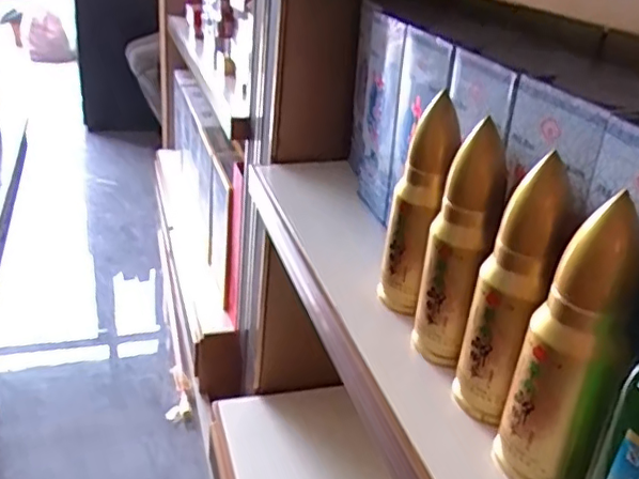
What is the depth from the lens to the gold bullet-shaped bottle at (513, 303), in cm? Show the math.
Opposite edges: (559, 155), (462, 410)
Real span parallel to the image plane ≈ 23.0 cm
Apparent span = √((559 − 462)² + (410 − 155)²) = 273 px
Focal length ≈ 620 px
Distance from the camera = focal length × real span ÷ apparent span = 620 × 23.0 ÷ 273 = 52.2 cm
